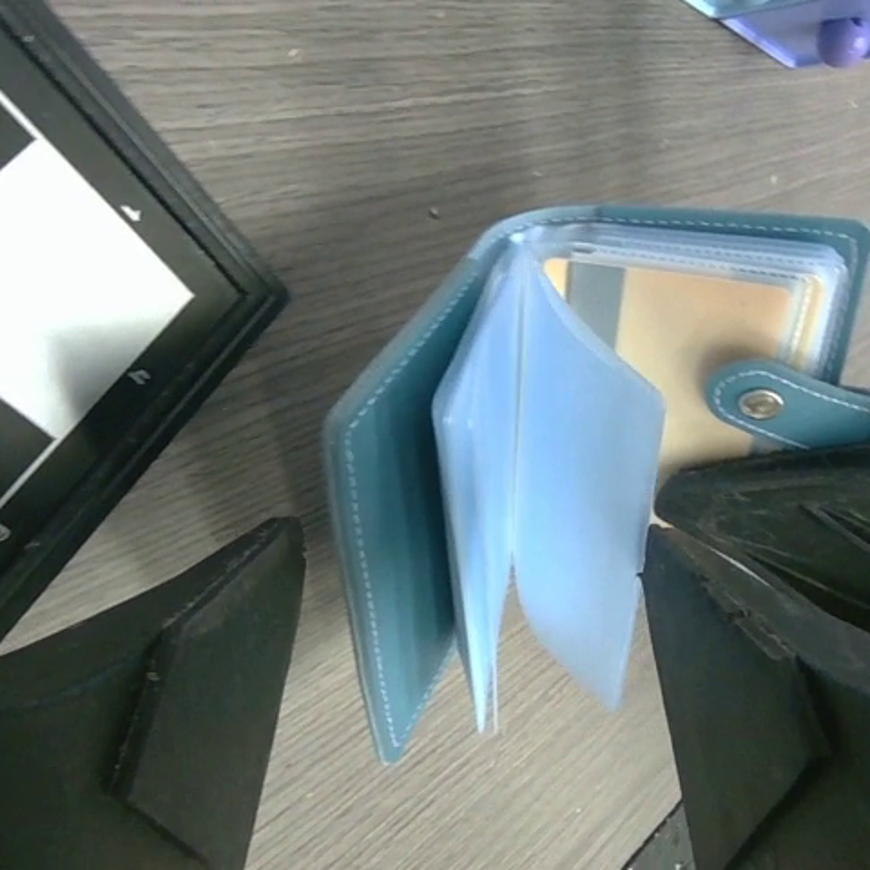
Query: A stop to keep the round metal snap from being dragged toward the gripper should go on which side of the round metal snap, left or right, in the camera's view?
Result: Left.
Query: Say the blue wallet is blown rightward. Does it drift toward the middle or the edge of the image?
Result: The edge.
